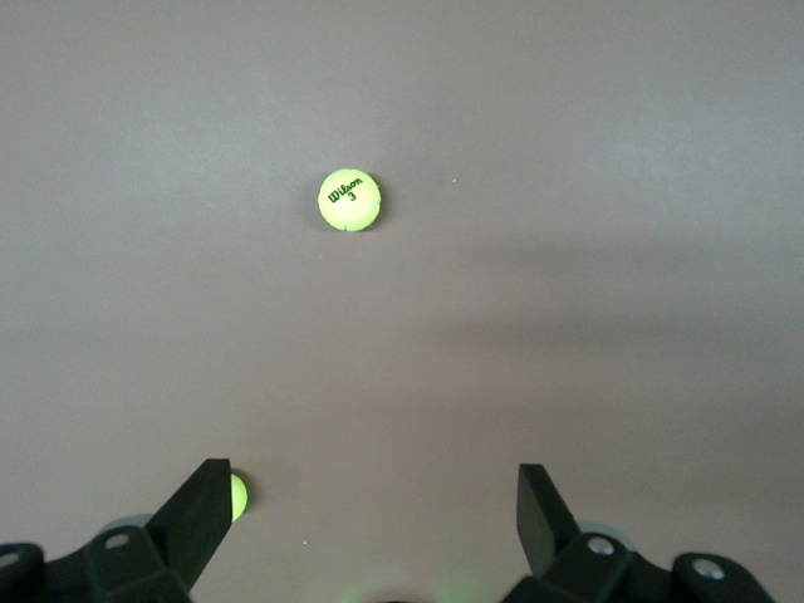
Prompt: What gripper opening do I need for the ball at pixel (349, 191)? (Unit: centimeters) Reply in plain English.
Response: A gripper closing on the ball at pixel (349, 191) needs an opening of about 6.7 cm.

